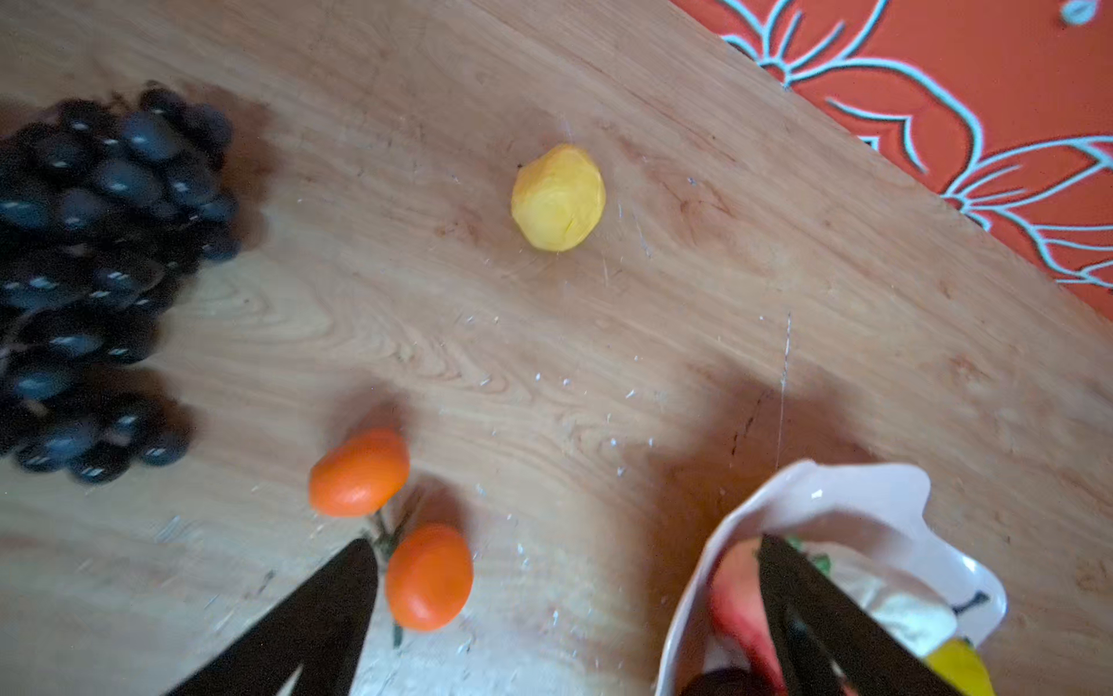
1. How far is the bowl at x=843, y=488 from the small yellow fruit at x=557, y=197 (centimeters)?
24.0
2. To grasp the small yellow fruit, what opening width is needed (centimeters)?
5.5
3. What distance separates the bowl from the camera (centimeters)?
24.3
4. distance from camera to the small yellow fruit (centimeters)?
21.2
